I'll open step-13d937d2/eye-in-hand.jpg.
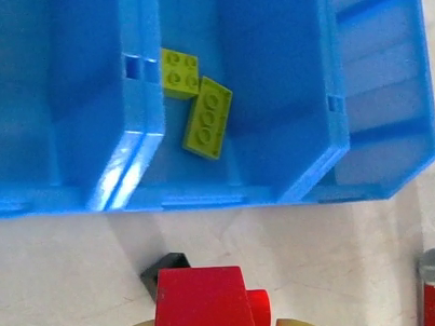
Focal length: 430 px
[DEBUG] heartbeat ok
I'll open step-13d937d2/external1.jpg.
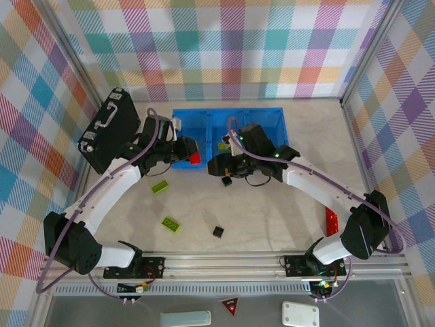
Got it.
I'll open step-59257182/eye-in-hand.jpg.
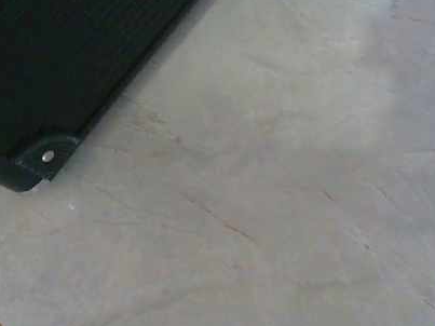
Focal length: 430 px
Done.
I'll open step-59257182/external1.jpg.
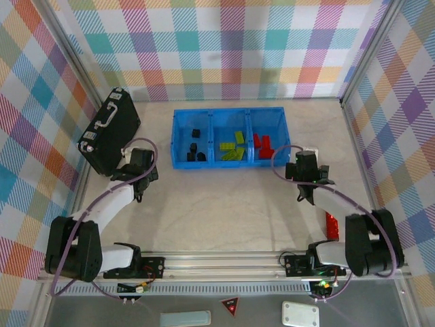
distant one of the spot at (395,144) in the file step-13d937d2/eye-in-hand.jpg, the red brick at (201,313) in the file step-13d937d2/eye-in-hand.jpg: The spot at (395,144) in the file step-13d937d2/eye-in-hand.jpg.
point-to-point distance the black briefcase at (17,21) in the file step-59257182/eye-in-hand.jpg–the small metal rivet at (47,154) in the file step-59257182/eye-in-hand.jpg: 6 centimeters.
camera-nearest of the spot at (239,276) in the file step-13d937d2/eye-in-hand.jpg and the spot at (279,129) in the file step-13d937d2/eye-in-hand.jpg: The spot at (239,276) in the file step-13d937d2/eye-in-hand.jpg.
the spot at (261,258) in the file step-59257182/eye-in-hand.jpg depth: 18 centimeters.
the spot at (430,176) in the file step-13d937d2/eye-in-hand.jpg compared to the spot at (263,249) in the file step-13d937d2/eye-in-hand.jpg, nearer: The spot at (263,249) in the file step-13d937d2/eye-in-hand.jpg.
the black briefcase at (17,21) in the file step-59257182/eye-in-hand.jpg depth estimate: 15 centimeters.
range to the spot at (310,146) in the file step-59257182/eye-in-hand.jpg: 20 centimeters.
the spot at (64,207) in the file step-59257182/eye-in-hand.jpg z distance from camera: 21 centimeters.
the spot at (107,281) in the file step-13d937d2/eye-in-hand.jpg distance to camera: 30 centimeters.
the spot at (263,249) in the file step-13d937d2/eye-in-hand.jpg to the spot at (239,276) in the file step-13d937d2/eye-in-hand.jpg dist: 31 centimeters.
